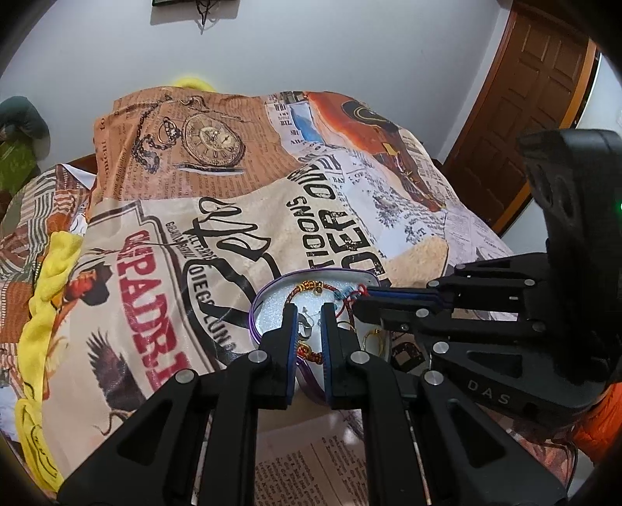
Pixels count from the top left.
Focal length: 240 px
Question: How far away from the viewer does the spot at 424,340 sit in inches?
Answer: 3.8

Question: Need depth of the spot at 387,356 from the camera. Answer in inches.
Answer: 5.9

Question: Depth estimate for the spot at 173,136, please. Answer in inches.
Answer: 12.5

Question: How far is the spot at 309,195 from me, looking through this camera in inches?
Answer: 10.5

Question: I'm trying to figure out if the spot at 126,257 or the spot at 431,146 is closer to the camera. Which?
Answer: spot at 126,257

